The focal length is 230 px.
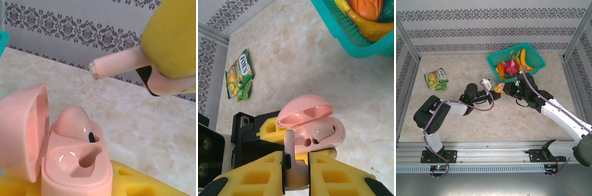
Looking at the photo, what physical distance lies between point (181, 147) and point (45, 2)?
0.51 metres

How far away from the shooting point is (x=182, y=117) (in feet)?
1.61

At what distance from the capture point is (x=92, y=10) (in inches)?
23.75

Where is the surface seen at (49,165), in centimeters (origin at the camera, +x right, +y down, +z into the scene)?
(-1.4, 1.9, 6.3)

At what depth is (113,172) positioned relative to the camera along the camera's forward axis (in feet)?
0.25

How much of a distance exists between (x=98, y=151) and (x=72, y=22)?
1.988 ft

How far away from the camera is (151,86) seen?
7.0 cm

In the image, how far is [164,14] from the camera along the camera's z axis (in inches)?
2.34

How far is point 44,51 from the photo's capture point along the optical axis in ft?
2.27

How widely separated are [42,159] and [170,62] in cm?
4.6

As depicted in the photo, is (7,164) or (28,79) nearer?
(7,164)

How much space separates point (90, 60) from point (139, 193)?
2.017ft

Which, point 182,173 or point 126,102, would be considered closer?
point 182,173

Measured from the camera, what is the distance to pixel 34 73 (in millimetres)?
518

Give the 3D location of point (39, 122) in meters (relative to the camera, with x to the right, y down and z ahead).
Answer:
(-0.020, 0.008, 0.076)

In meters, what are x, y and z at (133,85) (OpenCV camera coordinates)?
(0.087, -0.032, 0.575)

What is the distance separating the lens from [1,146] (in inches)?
2.24

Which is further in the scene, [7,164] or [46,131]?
[46,131]

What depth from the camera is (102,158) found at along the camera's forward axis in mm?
70

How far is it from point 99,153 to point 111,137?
317 millimetres

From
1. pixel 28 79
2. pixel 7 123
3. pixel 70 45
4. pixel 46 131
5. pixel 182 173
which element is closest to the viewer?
pixel 7 123

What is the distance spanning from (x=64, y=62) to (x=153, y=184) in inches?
25.52

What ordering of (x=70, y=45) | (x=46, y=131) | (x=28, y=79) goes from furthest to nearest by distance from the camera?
(x=70, y=45) → (x=28, y=79) → (x=46, y=131)
